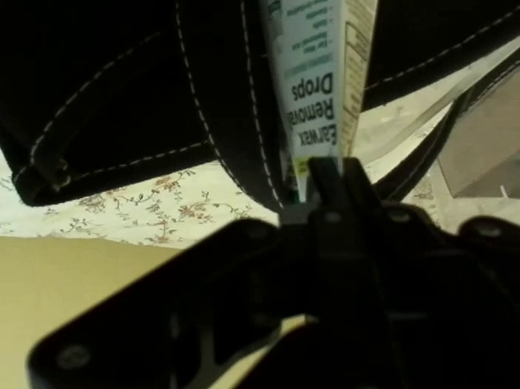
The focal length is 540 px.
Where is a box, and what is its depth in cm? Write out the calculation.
Location: (319, 12)
Edges: (265, 39), (370, 52)
Apparent size = sqrt((370 - 265)**2 + (52 - 39)**2) = 106 px
True size ~ 3.5 cm
Depth = focal length * true size / apparent size = 540 * 3.5 / 106 = 17.8 cm
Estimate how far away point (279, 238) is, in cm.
11.8
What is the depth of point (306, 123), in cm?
16.8
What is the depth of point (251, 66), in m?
0.18
